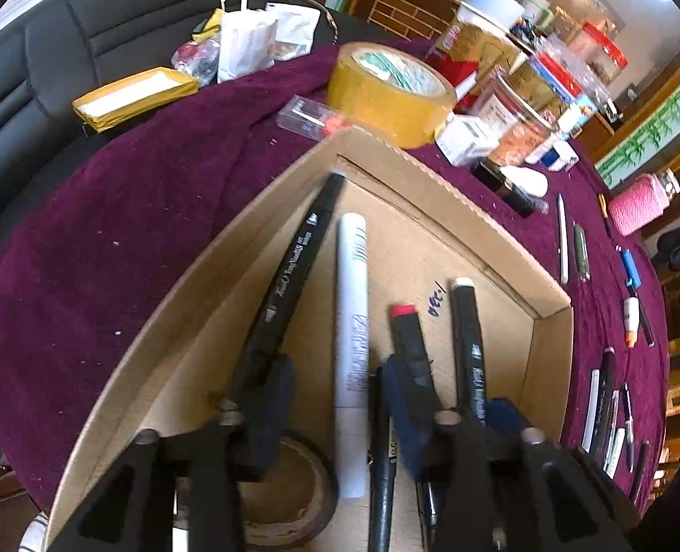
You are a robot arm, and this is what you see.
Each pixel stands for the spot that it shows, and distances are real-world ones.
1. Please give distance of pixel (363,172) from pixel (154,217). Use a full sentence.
The direct distance between pixel (363,172) and pixel (154,217) works out to 0.13 m.
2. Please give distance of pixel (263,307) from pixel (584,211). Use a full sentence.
The direct distance between pixel (263,307) and pixel (584,211) works out to 0.47 m.
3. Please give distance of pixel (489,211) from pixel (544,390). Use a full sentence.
The direct distance between pixel (489,211) and pixel (544,390) works out to 0.16 m.
